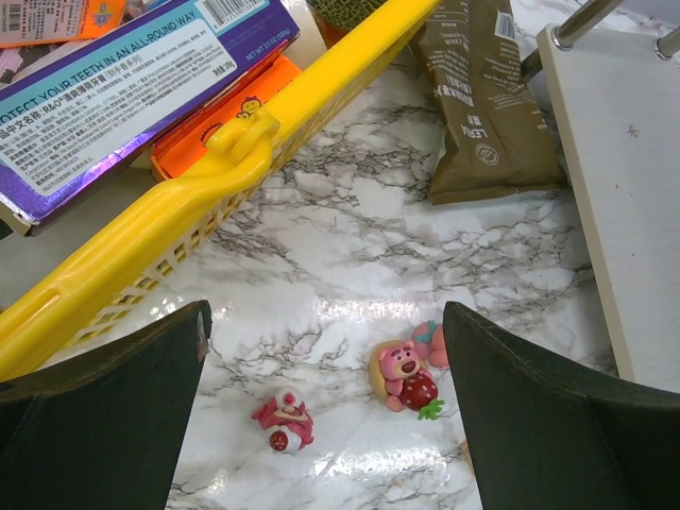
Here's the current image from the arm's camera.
**What left-right shift would put the TCP in line with the strawberry at (419, 391)? (in mm) Just the number. Count right as positive.**
69

**Forward distance along the approach axis, fingertips to the strawberry at (419, 391)? (in mm) Just the number.**
55

